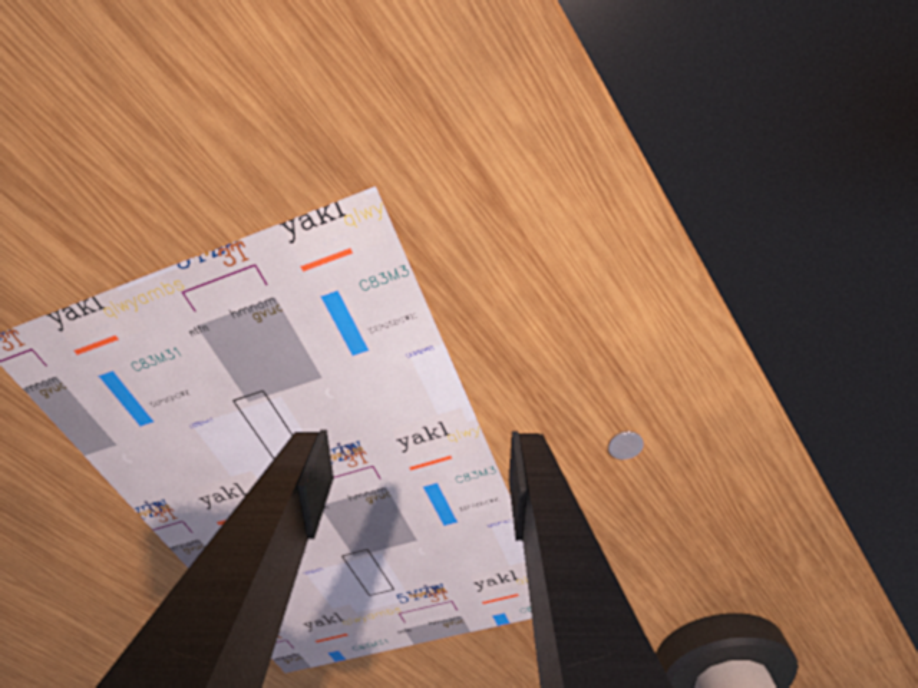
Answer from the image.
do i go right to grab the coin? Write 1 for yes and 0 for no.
1

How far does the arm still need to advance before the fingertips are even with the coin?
11.2 cm.

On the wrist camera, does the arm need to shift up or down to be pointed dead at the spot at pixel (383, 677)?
Down.

